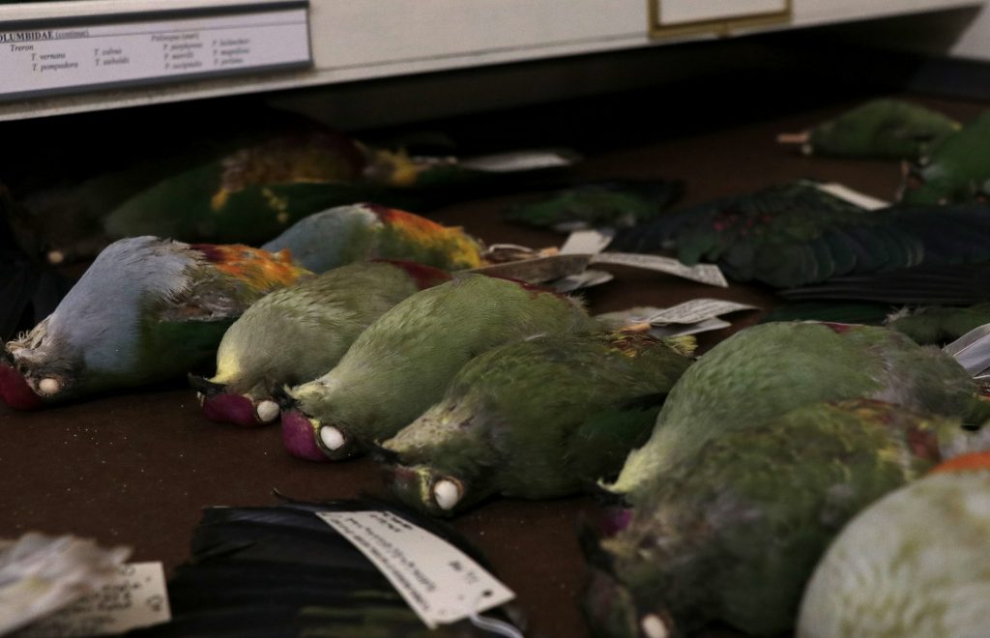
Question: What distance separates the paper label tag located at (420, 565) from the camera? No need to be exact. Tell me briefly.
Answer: Estimated at 53 centimeters.

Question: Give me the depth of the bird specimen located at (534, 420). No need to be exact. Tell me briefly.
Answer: Estimated at 57 centimeters.

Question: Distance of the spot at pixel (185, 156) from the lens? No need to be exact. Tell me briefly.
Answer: Roughly 83 centimeters from the viewpoint.

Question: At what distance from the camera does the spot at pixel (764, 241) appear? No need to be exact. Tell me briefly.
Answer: The camera is 79 centimeters from the spot at pixel (764, 241).

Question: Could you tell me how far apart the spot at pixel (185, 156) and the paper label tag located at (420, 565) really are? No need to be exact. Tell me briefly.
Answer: Around 36 centimeters, point to point.

